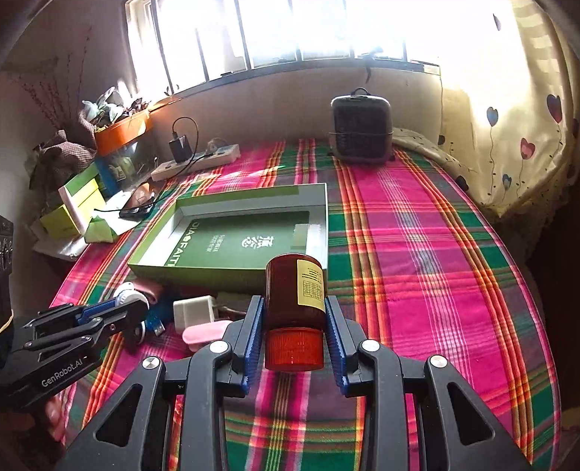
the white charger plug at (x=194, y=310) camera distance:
18.9 cm
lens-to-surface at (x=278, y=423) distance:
12.7 cm
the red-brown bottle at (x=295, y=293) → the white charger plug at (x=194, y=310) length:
13.2 cm
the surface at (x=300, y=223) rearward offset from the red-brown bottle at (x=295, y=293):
19.6 cm
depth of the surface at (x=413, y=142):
45.8 cm
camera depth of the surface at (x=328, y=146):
52.3 cm
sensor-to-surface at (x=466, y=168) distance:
40.9 cm
